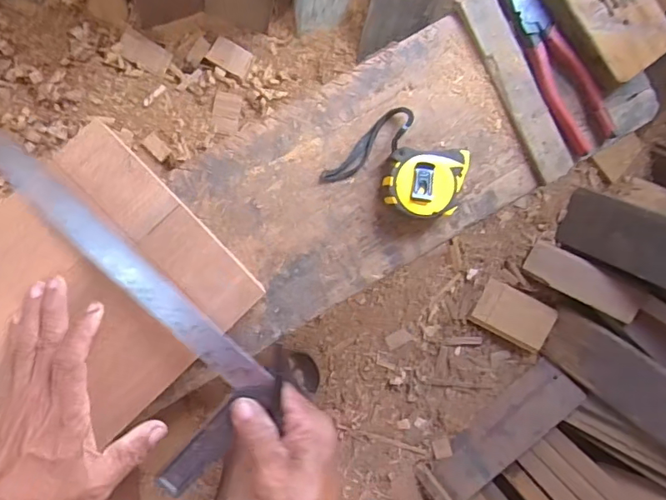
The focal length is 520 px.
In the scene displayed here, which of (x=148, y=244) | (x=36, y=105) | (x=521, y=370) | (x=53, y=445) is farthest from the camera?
(x=521, y=370)

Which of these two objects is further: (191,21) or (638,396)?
(638,396)

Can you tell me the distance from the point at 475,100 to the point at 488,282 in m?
0.657

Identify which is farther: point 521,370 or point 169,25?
point 521,370

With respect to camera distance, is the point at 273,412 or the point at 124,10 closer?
the point at 273,412

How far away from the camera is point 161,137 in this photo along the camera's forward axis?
2.818 feet

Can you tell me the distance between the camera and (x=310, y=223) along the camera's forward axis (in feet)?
1.574

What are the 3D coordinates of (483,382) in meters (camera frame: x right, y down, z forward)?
(0.329, 0.293, 1.149)

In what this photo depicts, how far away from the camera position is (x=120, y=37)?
0.848 meters

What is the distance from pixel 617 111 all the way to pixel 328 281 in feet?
1.072

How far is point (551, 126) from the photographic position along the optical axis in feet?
1.632

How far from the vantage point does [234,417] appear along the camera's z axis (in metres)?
0.398

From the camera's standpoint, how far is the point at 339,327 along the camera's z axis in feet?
3.611

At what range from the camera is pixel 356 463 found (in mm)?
1135

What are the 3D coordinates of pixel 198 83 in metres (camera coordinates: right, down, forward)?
(-0.235, -0.290, 0.895)

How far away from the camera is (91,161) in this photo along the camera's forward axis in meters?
0.414

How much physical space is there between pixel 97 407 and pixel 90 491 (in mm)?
74

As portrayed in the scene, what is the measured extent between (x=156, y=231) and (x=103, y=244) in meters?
0.043

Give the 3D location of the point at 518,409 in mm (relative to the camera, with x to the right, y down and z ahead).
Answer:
(400, 345, 1131)

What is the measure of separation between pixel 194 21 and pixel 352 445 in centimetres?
89.9

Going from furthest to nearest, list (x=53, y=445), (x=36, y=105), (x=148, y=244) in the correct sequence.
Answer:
(x=36, y=105), (x=148, y=244), (x=53, y=445)

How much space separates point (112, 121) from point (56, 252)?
503 millimetres

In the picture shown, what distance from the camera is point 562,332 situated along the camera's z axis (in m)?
1.097
